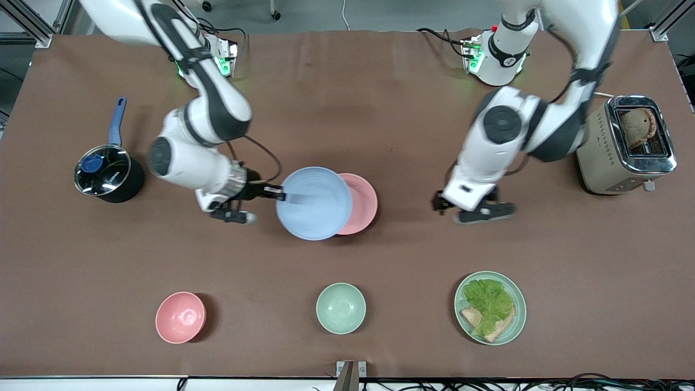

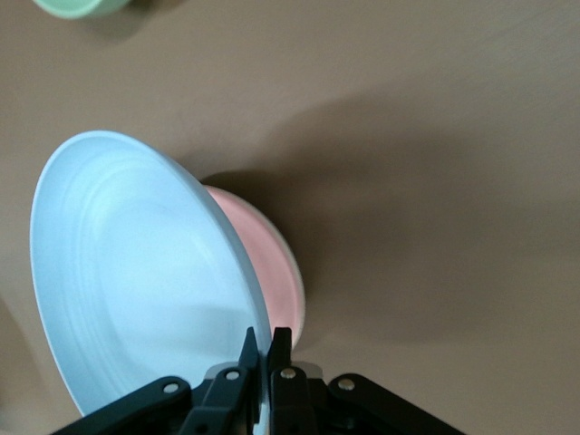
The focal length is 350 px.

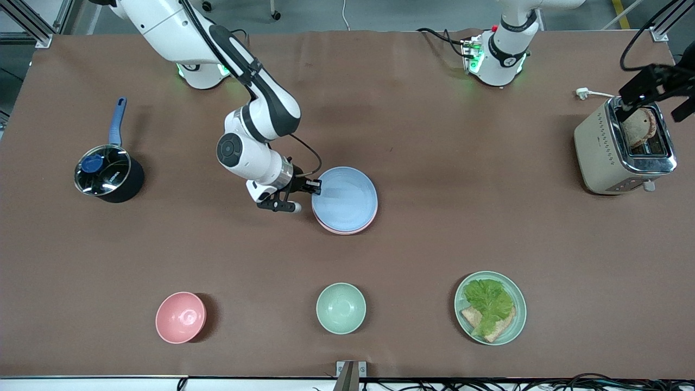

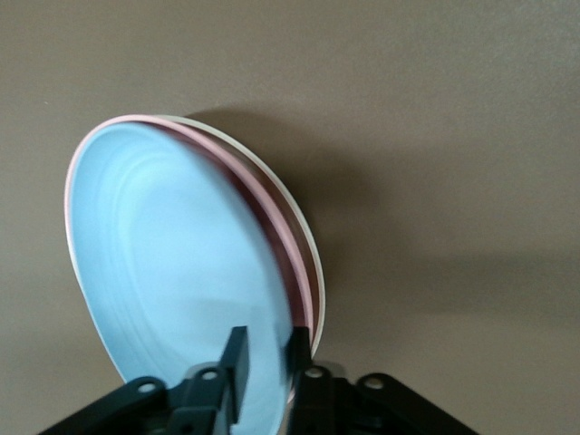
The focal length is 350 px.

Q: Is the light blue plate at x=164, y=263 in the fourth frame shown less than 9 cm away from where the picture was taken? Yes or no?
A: No.
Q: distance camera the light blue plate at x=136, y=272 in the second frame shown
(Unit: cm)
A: 21.0
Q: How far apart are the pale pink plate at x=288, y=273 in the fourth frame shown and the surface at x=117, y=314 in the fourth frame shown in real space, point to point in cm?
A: 13.3
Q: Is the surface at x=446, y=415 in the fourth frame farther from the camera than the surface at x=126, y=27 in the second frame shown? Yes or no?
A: No.
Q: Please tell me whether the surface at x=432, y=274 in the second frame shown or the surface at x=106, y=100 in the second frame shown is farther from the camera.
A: surface at x=106, y=100 in the second frame shown
